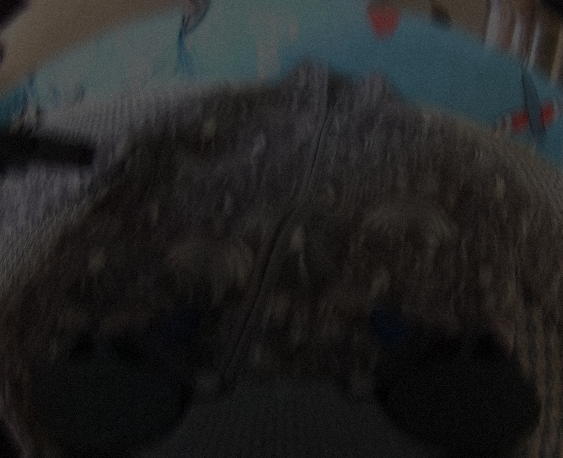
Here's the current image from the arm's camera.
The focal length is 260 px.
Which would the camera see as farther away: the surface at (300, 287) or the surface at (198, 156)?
The surface at (198, 156)
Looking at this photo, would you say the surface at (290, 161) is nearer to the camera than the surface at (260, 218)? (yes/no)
No
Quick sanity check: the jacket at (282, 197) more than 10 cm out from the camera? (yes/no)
Yes
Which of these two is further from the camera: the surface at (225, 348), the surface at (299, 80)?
The surface at (299, 80)
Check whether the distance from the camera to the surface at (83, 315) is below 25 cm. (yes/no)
Yes
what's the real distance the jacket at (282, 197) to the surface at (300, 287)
8.6 cm
